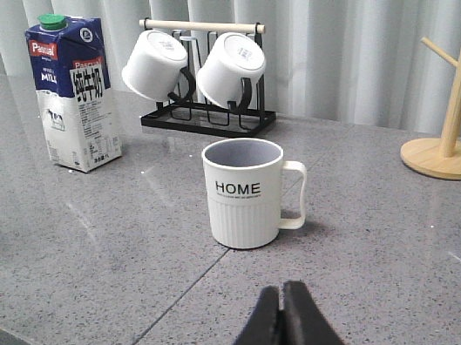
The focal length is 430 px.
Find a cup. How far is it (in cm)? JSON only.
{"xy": [242, 219], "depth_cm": 43.2}
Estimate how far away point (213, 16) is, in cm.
85.9
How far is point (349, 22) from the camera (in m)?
0.777
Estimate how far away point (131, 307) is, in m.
0.378
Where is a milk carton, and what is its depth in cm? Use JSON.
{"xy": [66, 45], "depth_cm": 54.4}
